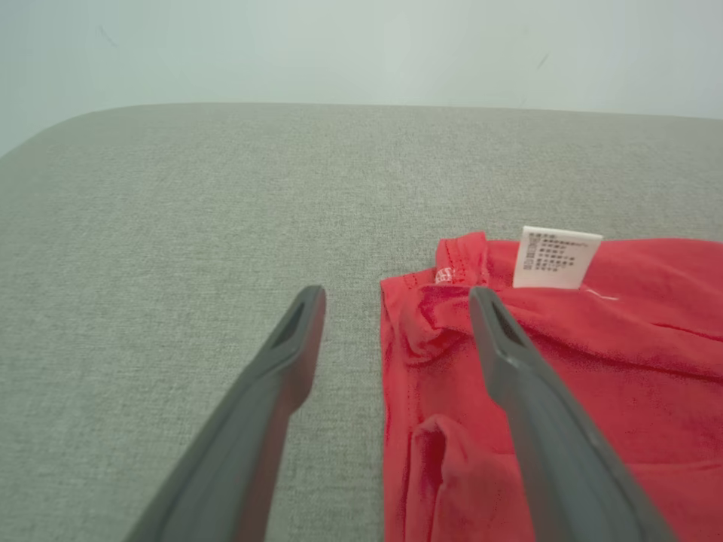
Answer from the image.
[INFO] width of the white label at [555, 258] in scene: 29 mm
[INFO] Euclidean the white label at [555, 258]–the red cloth at [655, 391]: 71 mm
